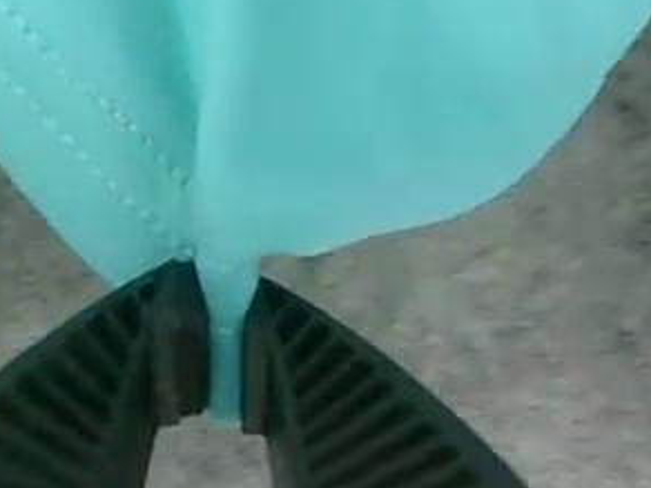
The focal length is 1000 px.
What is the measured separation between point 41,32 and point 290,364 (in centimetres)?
7.1

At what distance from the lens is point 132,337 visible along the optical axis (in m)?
0.118

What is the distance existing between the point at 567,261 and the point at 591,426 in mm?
50

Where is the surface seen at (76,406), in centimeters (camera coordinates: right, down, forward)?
(-2.6, 1.7, 10.5)

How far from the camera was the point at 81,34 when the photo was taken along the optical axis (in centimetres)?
15.2

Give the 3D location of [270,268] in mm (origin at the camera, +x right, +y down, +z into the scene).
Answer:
(-13, 6, 233)

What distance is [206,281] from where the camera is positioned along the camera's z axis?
136 mm

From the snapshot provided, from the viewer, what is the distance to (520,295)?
24.4 cm

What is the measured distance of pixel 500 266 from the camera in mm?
240

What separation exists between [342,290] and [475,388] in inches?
1.80

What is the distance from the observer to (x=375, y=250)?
234 mm

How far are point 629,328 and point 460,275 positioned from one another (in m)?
0.046

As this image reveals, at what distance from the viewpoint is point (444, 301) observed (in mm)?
243

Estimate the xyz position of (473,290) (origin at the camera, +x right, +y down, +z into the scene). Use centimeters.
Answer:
(3.5, 1.1, 24.2)

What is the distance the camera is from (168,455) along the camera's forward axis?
255 mm

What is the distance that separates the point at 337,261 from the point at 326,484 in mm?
138

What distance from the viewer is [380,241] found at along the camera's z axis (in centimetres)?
23.2
